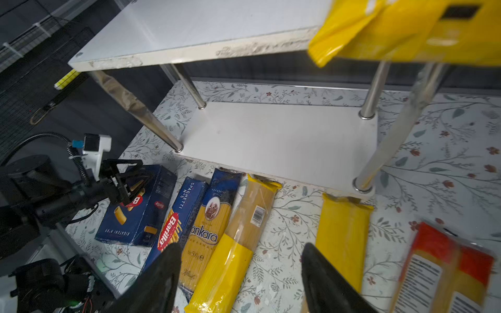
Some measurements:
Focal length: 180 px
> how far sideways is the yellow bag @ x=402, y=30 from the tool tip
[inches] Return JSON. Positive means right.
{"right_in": 2.8}
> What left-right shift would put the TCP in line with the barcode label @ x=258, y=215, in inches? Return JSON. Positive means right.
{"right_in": 1.6}
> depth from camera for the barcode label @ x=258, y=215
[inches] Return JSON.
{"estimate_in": 15.2}
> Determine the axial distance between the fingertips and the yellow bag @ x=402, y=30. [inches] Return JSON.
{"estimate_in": 1.1}
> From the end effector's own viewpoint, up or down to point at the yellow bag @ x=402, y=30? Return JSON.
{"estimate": "up"}
